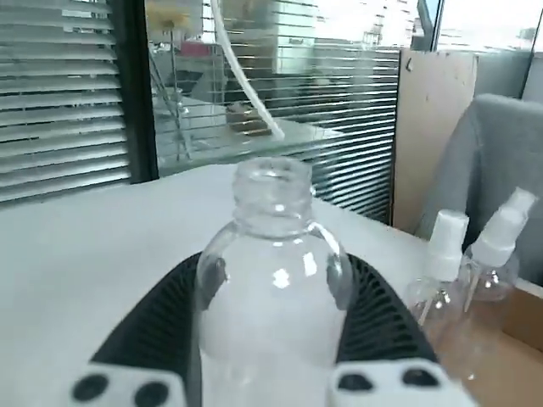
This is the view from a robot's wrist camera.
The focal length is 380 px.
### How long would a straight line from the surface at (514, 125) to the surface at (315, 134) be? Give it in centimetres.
Taking depth into account, the surface at (514, 125) and the surface at (315, 134) are 74.0 cm apart.

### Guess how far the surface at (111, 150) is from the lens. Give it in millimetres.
From where the picture was taken, the surface at (111, 150) is about 679 mm away.

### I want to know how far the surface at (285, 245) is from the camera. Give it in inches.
The surface at (285, 245) has a depth from the camera of 4.2 in.

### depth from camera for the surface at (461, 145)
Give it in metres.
Along the camera's viewing axis, the surface at (461, 145) is 0.494 m out.

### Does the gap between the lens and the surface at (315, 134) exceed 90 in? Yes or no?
no

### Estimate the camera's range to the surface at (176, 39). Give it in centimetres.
Looking through the camera, the surface at (176, 39) is about 75.9 cm away.

